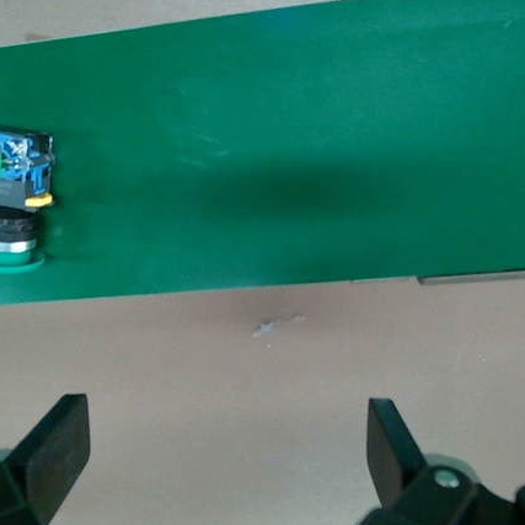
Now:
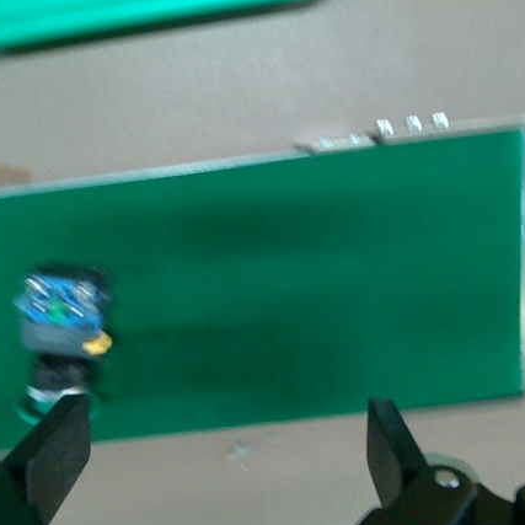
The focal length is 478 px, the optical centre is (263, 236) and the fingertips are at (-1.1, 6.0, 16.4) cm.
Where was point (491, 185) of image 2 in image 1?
out of view
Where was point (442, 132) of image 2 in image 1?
out of view
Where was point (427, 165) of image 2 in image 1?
[464, 10]
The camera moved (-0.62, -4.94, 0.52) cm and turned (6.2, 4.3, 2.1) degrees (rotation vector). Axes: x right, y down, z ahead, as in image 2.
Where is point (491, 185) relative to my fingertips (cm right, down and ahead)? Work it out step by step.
Same point in image 1: out of view, so can't triangulate
Depth by eye ≈ 24.4 cm
Right of the camera = (x - centre x) * depth / focal length = (491 - 263) * 24.4 / 478 = 11.6 cm
Down from the camera = (y - centre y) * depth / focal length = (185 - 236) * 24.4 / 478 = -2.6 cm
From the fingertips = (right, down, depth) - fingertips = (11.6, -2.6, 24.4) - (-1.1, 6.0, 16.4) = (12.7, -8.6, 8.0) cm
Would closing now pinch that exact spot? no
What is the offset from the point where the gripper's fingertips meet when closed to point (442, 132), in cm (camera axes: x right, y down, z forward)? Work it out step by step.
Same point in image 1: out of view, so can't triangulate
Depth by eye ≈ 23.8 cm
Right of the camera = (x - centre x) * depth / focal length = (442 - 263) * 23.8 / 478 = 8.9 cm
Down from the camera = (y - centre y) * depth / focal length = (132 - 236) * 23.8 / 478 = -5.2 cm
From the fingertips = (right, down, depth) - fingertips = (8.9, -5.2, 23.8) - (-1.1, 6.0, 16.4) = (10.0, -11.2, 7.4) cm
Would closing now pinch that exact spot? no
